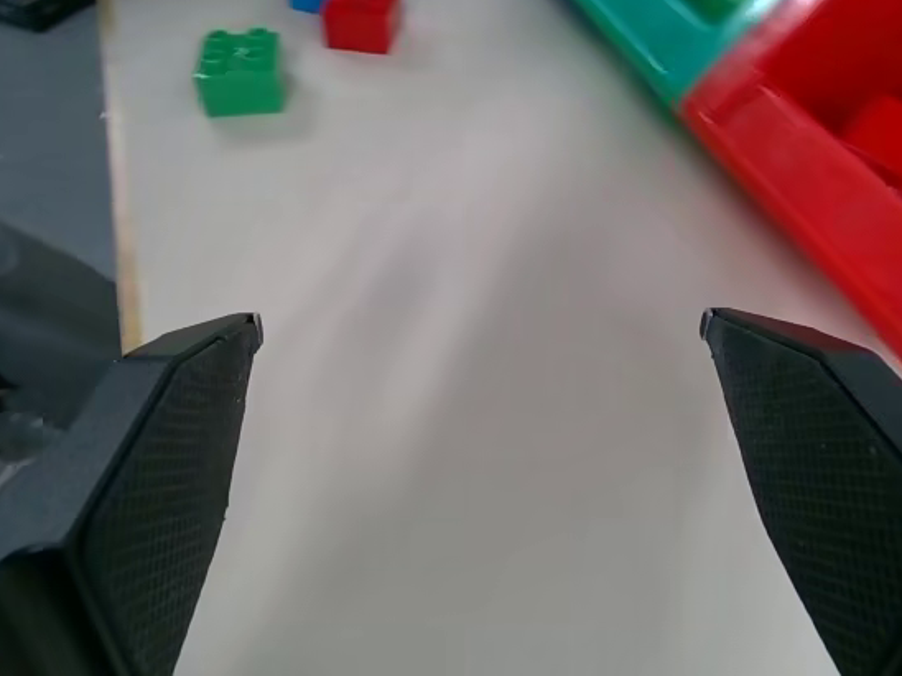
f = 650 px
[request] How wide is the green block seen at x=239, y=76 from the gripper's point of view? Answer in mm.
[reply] 33 mm.
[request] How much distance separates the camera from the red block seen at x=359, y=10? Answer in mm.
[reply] 288 mm.
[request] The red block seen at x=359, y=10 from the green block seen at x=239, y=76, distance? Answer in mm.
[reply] 66 mm.
